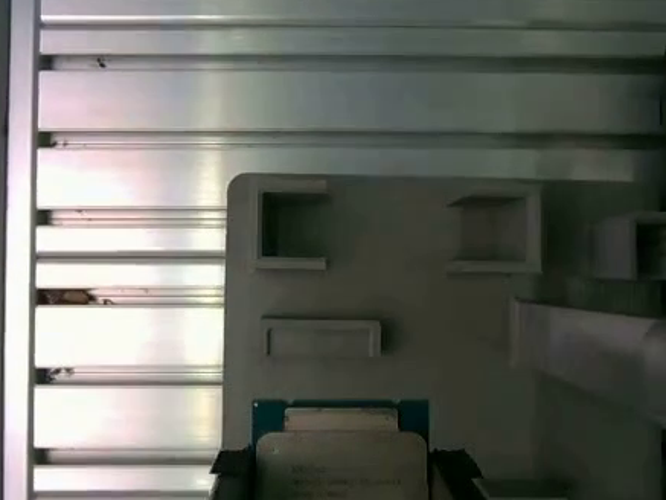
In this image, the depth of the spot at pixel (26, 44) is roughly 30 centimetres.
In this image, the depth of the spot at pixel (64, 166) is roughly 30 centimetres.
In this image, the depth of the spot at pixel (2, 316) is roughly 29 centimetres.
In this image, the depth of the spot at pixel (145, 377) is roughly 30 centimetres.
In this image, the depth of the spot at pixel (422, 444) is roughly 15 centimetres.
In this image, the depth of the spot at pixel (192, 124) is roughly 30 centimetres.
